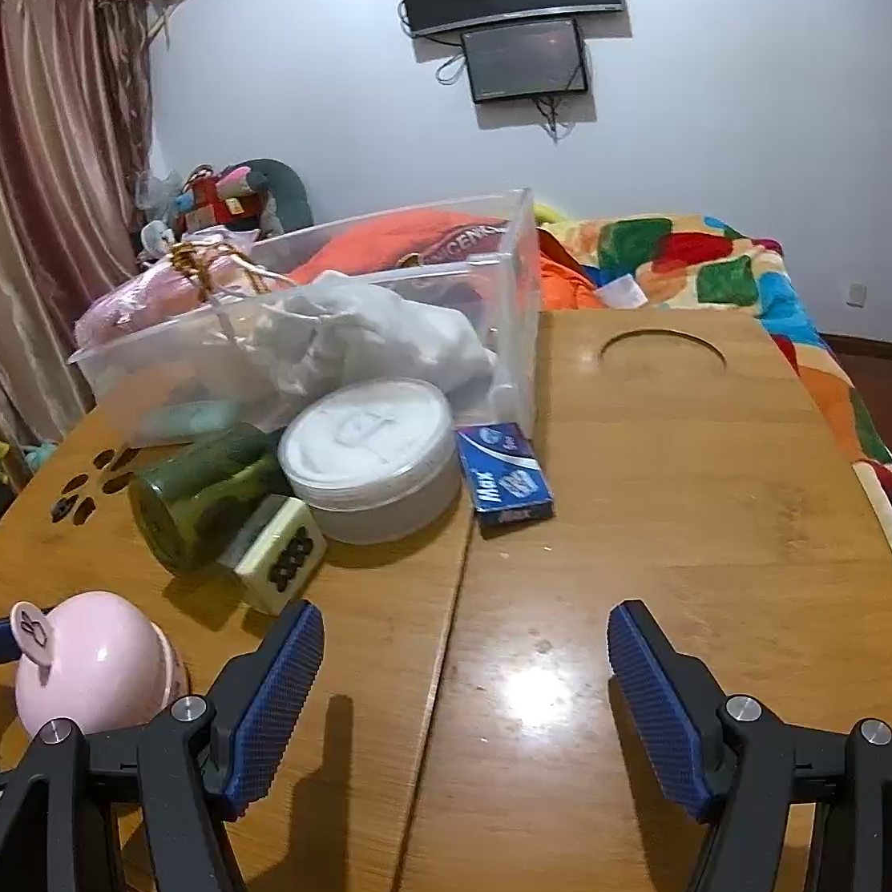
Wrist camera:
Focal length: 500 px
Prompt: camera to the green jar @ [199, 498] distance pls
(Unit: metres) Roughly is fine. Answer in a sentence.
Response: The green jar @ [199, 498] lies at roughly 0.15 m from the camera.

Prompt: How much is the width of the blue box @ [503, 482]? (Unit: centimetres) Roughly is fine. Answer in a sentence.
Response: The physical width of the blue box @ [503, 482] comes out to 3 cm.

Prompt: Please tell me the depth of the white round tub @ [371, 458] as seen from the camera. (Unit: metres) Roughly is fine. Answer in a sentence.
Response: The white round tub @ [371, 458] has a depth from the camera of 0.16 m.

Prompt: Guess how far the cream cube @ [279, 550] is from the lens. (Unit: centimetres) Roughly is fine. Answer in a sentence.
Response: Seen from the camera, the cream cube @ [279, 550] lies at a depth of 15 cm.

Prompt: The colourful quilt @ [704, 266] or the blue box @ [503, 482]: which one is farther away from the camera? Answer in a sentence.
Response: Between the blue box @ [503, 482] and the colourful quilt @ [704, 266], the one that lies farther from the camera is the colourful quilt.

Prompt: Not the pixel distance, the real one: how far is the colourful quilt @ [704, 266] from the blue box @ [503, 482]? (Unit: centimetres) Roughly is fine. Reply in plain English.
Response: Straight-line distance, the colourful quilt @ [704, 266] to the blue box @ [503, 482]: 69 cm.

